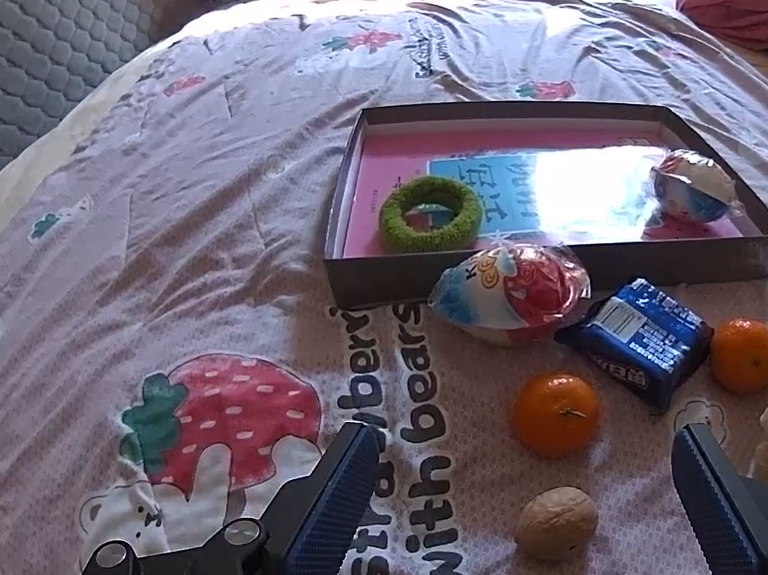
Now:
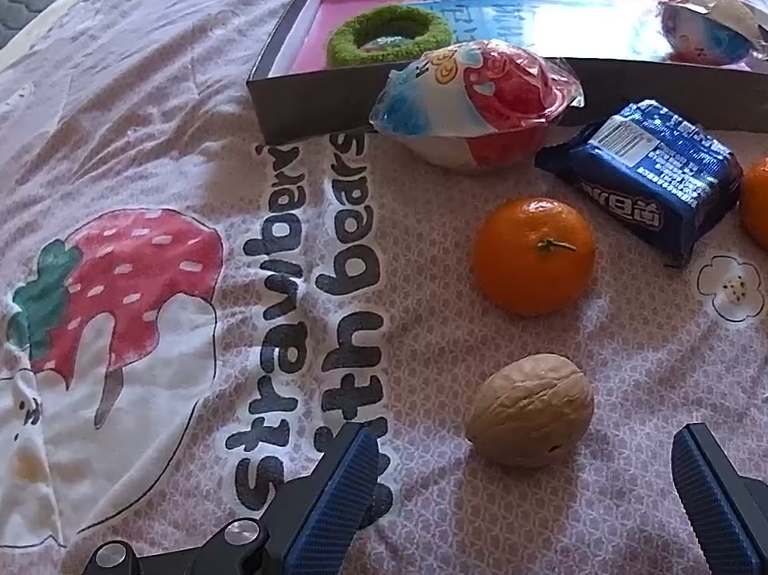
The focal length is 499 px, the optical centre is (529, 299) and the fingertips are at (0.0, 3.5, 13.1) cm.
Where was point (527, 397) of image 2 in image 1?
[555, 517]
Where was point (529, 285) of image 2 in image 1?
[554, 438]
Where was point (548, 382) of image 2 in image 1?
[569, 507]
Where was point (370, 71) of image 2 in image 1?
[424, 258]
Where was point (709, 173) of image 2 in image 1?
[684, 342]
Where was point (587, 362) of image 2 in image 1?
[594, 487]
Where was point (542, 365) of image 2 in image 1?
[565, 496]
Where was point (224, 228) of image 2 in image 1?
[317, 383]
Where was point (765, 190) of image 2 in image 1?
[729, 349]
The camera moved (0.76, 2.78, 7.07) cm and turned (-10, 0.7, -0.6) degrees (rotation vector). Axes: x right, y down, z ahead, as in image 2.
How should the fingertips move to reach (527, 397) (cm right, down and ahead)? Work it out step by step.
Same point in image 1: (555, 517)
Lens distortion: too large to triangulate
Depth ≈ 12.1 cm
Right of the camera = (x - centre x) * depth / focal length = (527 - 529) * 12.1 / 499 = 0.0 cm
Down from the camera = (y - centre y) * depth / focal length = (397 - 299) * 12.1 / 499 = 2.4 cm
Offset = (right, down, depth) - fingertips = (0.0, 2.4, 12.1) - (0.0, 3.5, 13.1) = (0.0, -1.1, -1.0) cm
Would closing now pinch that exact spot? maybe
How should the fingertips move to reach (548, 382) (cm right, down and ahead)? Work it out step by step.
Same point in image 1: (569, 507)
Lens distortion: too large to triangulate
Depth ≈ 12.4 cm
Right of the camera = (x - centre x) * depth / focal length = (548 - 529) * 12.4 / 499 = 0.5 cm
Down from the camera = (y - centre y) * depth / focal length = (382 - 299) * 12.4 / 499 = 2.1 cm
Offset = (right, down, depth) - fingertips = (0.5, 2.1, 12.4) - (0.0, 3.5, 13.1) = (0.5, -1.4, -0.7) cm
Would closing now pinch that exact spot? maybe
